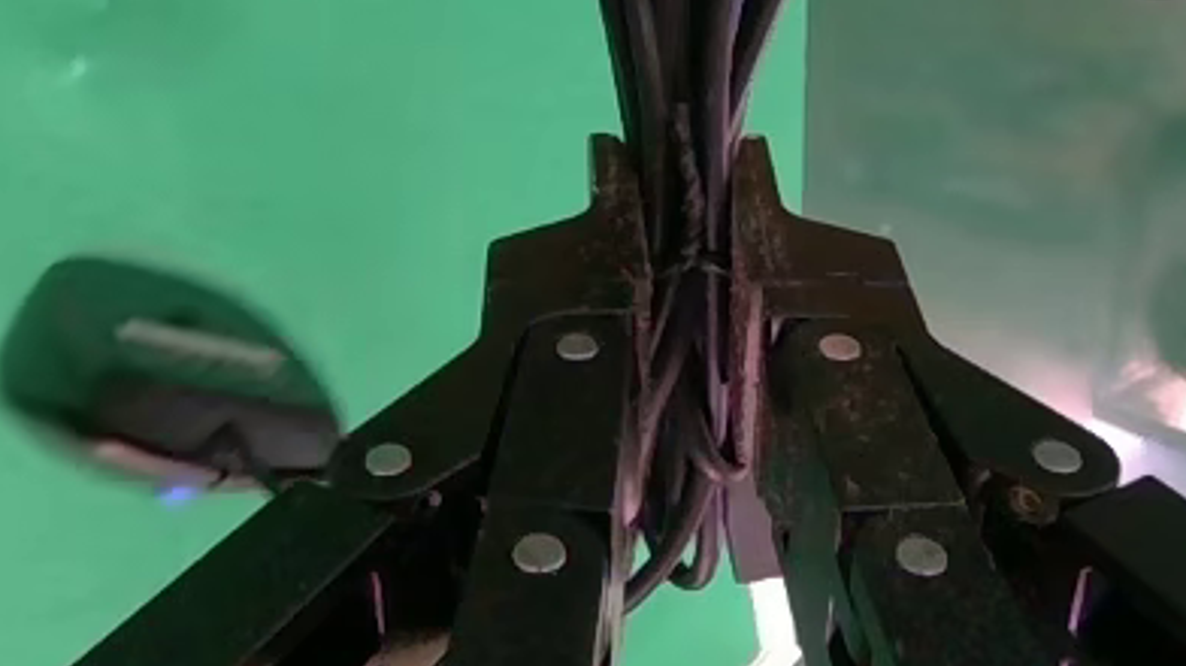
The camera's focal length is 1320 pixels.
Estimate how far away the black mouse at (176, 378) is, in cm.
40.9
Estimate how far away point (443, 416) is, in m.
0.107
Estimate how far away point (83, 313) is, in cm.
39.3
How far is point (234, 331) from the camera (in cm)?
41.8
